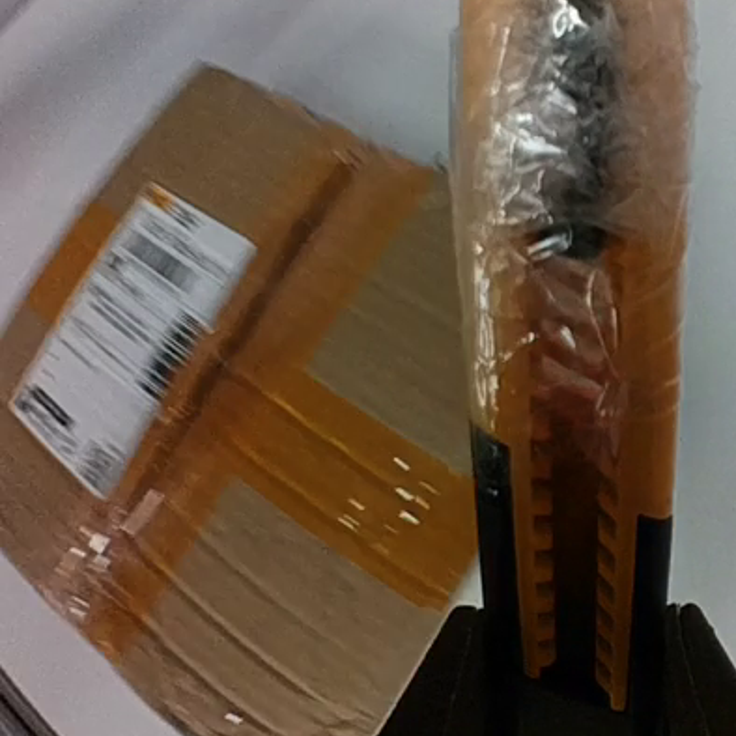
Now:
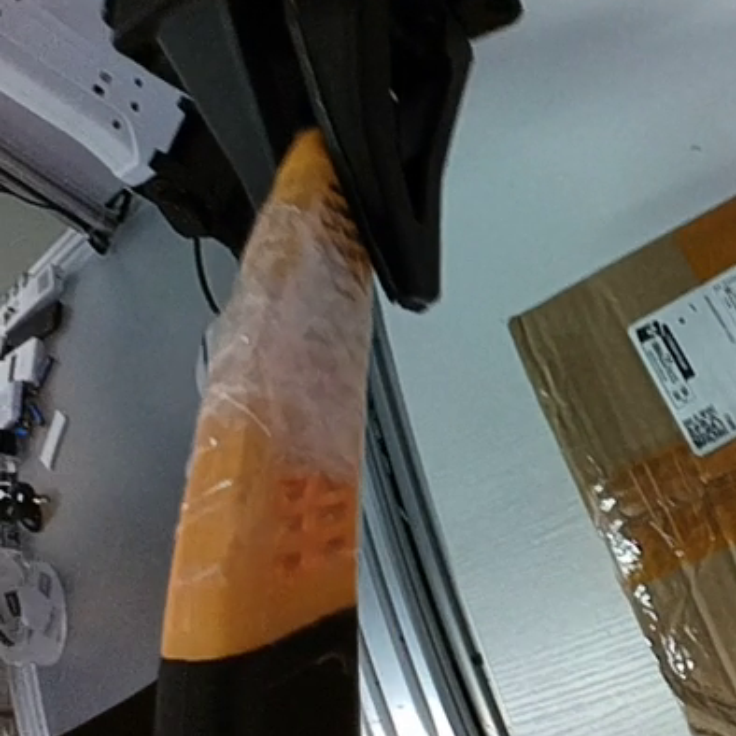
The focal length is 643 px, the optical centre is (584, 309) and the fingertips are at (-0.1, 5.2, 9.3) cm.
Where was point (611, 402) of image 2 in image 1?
[18, 484]
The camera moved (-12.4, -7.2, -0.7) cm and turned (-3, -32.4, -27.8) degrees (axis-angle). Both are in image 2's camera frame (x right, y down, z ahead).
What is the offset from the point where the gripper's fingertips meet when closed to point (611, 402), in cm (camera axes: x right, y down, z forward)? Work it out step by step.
Match in image 1: (18, 484)
Lens distortion: too large to triangulate
Depth by eye ≈ 31.3 cm
Right of the camera = (x - centre x) · depth / focal length = (611 - 584) · 31.3 / 643 = 1.3 cm
Down from the camera = (y - centre y) · depth / focal length = (402 - 309) · 31.3 / 643 = 4.5 cm
From the fingertips = (right, down, depth) - fingertips = (1.3, 4.5, 31.3) - (-0.1, 5.2, 9.3) = (1.4, -0.7, 22.0) cm
Between the fingers? no
